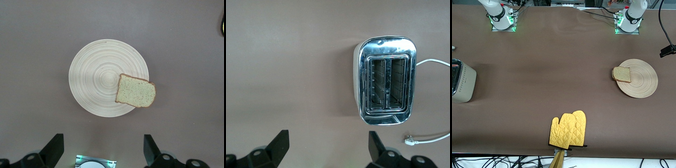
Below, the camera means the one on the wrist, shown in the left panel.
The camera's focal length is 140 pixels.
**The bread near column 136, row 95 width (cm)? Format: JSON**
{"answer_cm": 13.9}

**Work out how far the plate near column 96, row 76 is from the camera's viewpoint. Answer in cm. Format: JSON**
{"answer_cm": 53.6}

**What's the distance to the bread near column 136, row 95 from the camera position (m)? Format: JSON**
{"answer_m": 0.512}

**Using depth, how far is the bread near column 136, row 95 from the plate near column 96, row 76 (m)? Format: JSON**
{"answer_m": 0.171}

